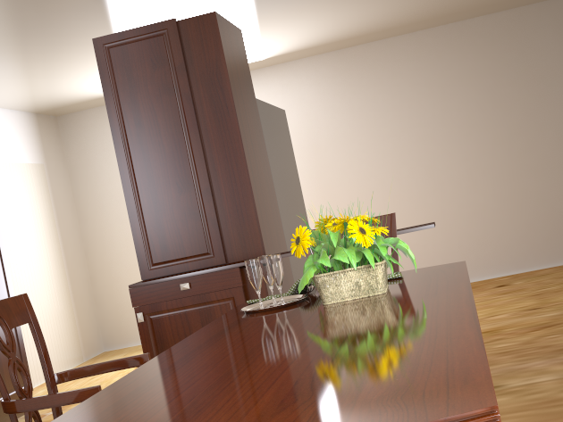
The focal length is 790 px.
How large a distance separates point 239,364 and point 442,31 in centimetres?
642

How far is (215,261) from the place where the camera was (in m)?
4.43

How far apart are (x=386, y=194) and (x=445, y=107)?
3.31ft

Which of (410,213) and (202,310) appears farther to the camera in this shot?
(410,213)

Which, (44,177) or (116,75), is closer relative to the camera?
(116,75)

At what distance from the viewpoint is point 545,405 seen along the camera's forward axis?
3.29 meters

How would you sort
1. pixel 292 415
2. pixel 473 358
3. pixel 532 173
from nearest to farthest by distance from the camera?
pixel 292 415, pixel 473 358, pixel 532 173

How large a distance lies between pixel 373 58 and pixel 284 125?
7.21 feet

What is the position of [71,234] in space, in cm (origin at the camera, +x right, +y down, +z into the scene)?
(-209, 23, 803)

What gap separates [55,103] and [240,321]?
5.87m

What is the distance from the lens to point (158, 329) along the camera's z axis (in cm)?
434

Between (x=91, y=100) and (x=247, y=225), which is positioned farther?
(x=91, y=100)

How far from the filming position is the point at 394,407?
3.23ft

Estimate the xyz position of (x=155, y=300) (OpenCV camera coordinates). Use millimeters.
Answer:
(-680, 481, 4339)

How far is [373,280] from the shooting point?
2064mm

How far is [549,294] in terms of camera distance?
5850 millimetres

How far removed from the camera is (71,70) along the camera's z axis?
628 cm

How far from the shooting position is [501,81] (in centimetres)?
730

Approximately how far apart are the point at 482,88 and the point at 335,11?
2.03 metres

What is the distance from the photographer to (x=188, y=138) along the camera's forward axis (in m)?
4.44

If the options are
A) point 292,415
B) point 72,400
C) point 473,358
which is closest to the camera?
point 292,415

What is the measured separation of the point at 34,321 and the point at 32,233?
5.13 m

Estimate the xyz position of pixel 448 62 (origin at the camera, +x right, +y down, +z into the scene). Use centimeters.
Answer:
(159, -141, 740)
